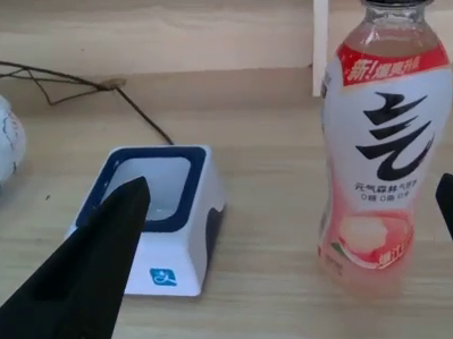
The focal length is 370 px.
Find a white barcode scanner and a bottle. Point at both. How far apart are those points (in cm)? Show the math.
White barcode scanner: at (177, 169), depth ≈ 29.4 cm
Bottle: at (387, 89), depth ≈ 15.9 cm
Difference in the image plane ≈ 12.5 cm
Depth difference = 29.4 - 15.9 = 13.5 cm
Straight-line distance = √(difference in the image plane² + depth difference²) = √(12.5² + 13.5²) = 18.4 cm
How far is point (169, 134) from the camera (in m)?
0.460
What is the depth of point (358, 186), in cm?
20.3
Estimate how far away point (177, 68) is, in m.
0.589
